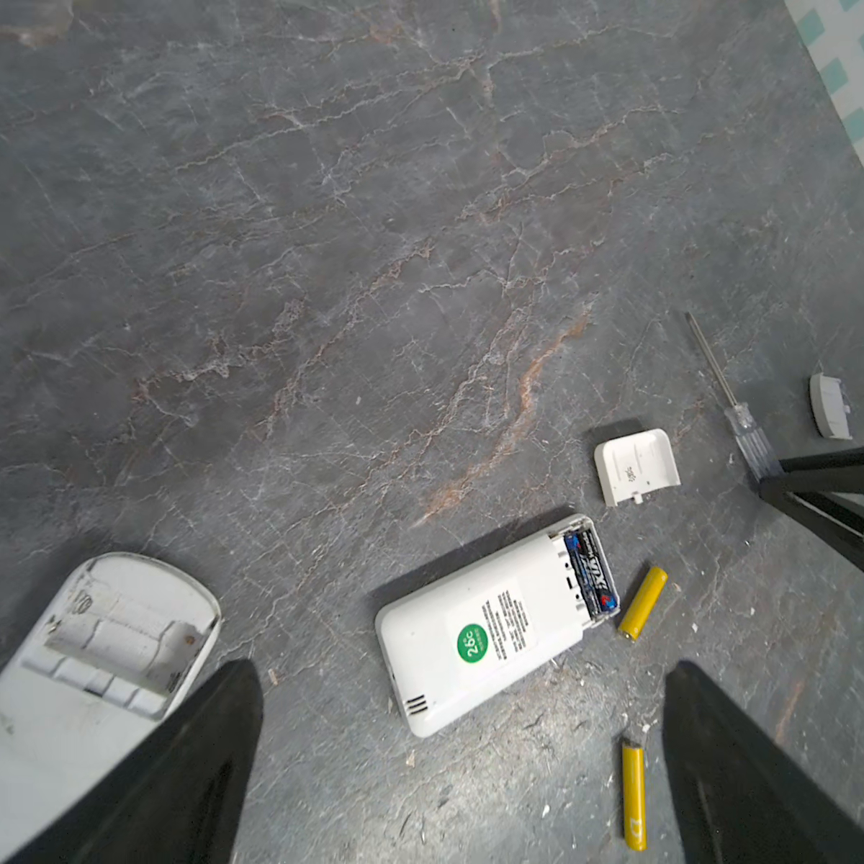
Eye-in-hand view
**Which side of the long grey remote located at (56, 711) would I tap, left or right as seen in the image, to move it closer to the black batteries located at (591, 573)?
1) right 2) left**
2

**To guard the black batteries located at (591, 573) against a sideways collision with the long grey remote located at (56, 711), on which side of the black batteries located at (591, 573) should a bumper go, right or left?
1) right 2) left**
2

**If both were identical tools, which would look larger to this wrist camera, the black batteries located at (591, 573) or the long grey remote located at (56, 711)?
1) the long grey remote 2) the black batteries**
1

